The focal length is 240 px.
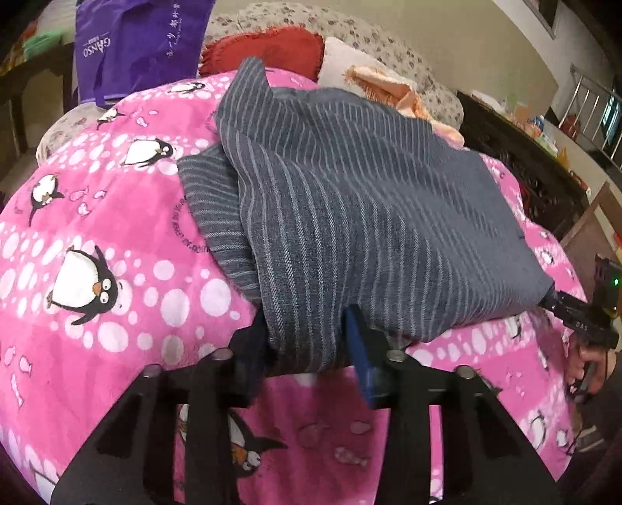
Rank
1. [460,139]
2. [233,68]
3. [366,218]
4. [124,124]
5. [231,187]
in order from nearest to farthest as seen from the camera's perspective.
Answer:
[366,218], [231,187], [124,124], [233,68], [460,139]

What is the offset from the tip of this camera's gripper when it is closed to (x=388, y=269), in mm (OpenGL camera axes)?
(47, 26, -2)

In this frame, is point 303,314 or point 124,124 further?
point 124,124

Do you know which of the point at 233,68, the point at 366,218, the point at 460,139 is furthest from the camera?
the point at 460,139

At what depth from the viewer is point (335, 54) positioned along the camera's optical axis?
608mm

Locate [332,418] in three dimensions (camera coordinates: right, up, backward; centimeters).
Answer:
(1.3, -8.6, -10.3)

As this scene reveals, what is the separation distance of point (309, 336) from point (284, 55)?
2.708 feet

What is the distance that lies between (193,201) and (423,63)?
114.2 centimetres

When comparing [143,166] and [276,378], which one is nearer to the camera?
[276,378]

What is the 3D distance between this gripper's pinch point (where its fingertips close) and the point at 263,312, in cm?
3.2

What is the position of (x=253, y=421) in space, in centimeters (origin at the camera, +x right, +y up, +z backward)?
(-2.6, -8.1, -9.3)

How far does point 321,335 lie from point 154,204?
5.49 inches

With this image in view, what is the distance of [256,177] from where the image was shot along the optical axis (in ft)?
0.43

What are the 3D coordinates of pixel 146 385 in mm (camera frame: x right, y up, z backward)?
(-53, -43, -56)

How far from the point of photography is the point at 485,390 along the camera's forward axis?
0.171ft

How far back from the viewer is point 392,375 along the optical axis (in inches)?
2.73

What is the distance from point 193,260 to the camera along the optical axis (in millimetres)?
133

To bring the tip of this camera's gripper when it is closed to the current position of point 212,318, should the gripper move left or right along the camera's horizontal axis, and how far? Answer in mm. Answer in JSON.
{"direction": "left", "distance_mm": 51}

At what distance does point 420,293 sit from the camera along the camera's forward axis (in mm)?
133

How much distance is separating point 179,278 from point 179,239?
0.03 m

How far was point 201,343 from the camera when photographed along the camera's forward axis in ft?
0.35

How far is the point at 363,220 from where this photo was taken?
12.8 centimetres

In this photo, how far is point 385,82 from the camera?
1.887 ft

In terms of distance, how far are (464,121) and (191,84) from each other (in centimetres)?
141.8

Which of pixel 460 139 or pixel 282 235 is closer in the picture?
pixel 282 235

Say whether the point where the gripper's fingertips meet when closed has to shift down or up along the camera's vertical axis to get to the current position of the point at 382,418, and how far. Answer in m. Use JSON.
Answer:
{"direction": "down", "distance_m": 0.058}
